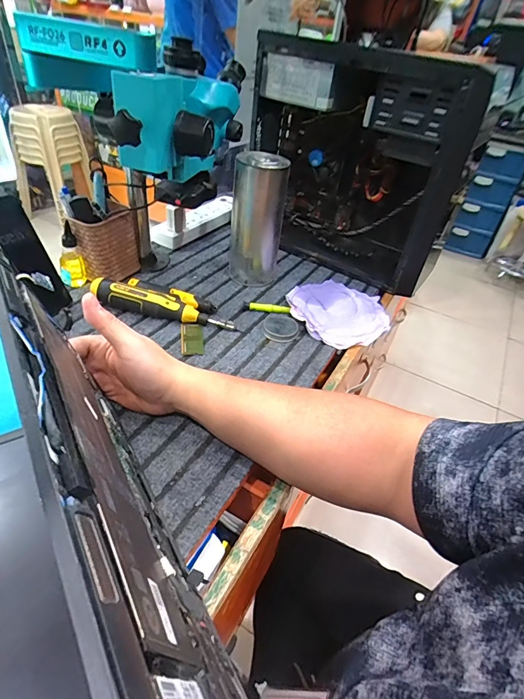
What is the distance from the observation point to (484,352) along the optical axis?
1.959 m

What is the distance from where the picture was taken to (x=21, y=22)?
449 mm

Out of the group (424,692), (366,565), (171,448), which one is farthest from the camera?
(366,565)

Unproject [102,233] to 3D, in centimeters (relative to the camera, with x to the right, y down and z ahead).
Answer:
(-24.7, -17.8, 59.9)

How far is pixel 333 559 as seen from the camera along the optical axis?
611 mm

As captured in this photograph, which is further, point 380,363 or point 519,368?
point 519,368

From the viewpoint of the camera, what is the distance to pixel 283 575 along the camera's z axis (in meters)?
0.575

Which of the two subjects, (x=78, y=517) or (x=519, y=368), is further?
(x=519, y=368)

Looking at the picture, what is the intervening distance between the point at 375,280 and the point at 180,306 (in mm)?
379

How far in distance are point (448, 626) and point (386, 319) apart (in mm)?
448

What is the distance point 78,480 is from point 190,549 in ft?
0.746

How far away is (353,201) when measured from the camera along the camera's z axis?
82.8cm

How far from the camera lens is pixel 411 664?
0.311m

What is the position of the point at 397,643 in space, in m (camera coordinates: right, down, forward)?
(0.118, 0.256, 0.338)

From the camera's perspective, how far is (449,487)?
313mm

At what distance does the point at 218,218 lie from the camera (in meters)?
0.858

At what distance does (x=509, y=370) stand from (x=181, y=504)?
1963 mm

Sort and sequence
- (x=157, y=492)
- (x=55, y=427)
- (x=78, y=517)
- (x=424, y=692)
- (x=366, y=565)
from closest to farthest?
(x=78, y=517) < (x=55, y=427) < (x=424, y=692) < (x=157, y=492) < (x=366, y=565)

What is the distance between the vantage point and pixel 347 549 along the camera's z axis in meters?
0.632

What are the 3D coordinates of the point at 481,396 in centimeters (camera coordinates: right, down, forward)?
(95.5, 20.3, 169.2)

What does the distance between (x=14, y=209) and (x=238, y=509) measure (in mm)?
490

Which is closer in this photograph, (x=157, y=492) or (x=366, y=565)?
(x=157, y=492)

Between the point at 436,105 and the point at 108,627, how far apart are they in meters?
0.707
